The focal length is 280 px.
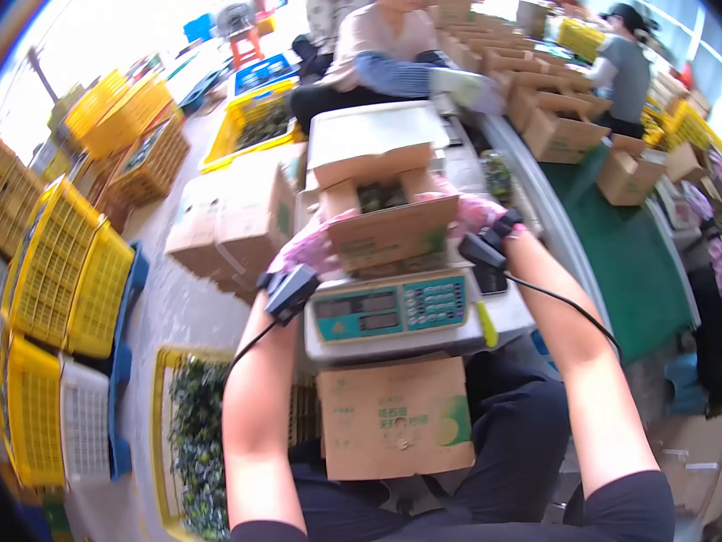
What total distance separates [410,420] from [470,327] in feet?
0.726

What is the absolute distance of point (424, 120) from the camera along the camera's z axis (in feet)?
2.241

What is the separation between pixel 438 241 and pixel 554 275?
21.1 centimetres

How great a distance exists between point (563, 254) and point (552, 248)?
36 mm

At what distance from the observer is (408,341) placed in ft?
1.739

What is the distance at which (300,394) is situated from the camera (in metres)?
0.668

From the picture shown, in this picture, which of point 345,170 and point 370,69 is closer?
point 345,170

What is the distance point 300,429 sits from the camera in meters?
0.623

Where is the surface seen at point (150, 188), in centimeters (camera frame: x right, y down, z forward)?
(-134.1, -53.0, 133.0)

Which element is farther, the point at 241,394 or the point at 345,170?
the point at 345,170

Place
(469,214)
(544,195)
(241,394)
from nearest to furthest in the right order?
(241,394) < (469,214) < (544,195)

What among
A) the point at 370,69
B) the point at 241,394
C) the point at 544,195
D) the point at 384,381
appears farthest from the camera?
the point at 370,69

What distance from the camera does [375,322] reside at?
0.513 meters

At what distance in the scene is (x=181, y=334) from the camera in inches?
39.99

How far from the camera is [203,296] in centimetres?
101.8

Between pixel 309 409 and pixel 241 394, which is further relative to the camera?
pixel 309 409

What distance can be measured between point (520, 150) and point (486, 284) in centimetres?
43.6

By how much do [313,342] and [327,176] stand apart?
0.329 meters

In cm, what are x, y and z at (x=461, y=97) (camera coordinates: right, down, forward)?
(26.0, -47.2, 60.9)

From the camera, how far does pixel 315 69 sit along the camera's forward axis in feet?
4.869

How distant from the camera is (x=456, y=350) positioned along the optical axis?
64.4 centimetres

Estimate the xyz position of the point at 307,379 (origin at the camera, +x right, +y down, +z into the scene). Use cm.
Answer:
(-15.0, 29.5, 71.3)

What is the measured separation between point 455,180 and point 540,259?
0.478 meters
